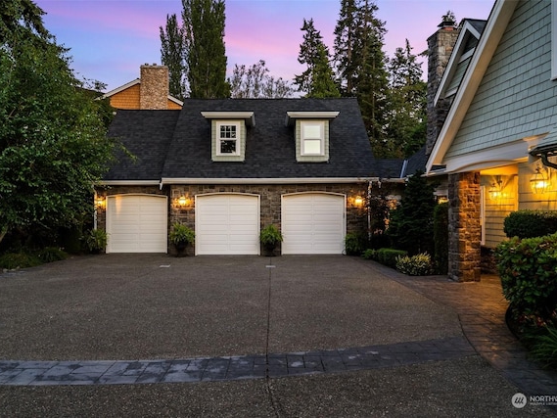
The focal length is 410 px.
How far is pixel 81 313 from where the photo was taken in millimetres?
6459

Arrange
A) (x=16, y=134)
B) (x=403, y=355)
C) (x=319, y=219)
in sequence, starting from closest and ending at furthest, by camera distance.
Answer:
(x=403, y=355) → (x=16, y=134) → (x=319, y=219)

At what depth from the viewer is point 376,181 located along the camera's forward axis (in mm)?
15281

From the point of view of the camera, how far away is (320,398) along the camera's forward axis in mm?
3439

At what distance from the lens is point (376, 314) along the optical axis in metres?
6.36

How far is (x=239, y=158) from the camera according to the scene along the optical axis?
15.7m

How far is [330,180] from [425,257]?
5472 mm

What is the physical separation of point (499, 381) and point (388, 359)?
1051 mm

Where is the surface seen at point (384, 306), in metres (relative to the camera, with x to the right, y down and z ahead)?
(1.77, 1.64, 6.89)

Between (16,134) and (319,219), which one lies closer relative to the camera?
(16,134)

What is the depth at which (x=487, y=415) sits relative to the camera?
10.4ft

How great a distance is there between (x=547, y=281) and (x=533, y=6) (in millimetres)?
4879

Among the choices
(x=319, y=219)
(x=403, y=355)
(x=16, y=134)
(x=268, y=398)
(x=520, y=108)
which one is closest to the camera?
(x=268, y=398)

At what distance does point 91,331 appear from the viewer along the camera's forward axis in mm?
5486

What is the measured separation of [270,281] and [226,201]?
6458 mm

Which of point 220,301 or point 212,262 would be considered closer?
point 220,301

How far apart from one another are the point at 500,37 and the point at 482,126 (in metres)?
1.63

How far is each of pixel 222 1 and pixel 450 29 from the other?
2318cm

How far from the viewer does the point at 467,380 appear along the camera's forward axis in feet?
12.5

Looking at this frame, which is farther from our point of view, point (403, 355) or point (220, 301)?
point (220, 301)

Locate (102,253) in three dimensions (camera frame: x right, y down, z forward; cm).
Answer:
(-685, 171, 1573)

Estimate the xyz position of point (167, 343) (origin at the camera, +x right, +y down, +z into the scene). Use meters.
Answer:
(-1.36, 1.65, 4.99)

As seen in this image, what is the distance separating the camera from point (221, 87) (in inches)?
1173
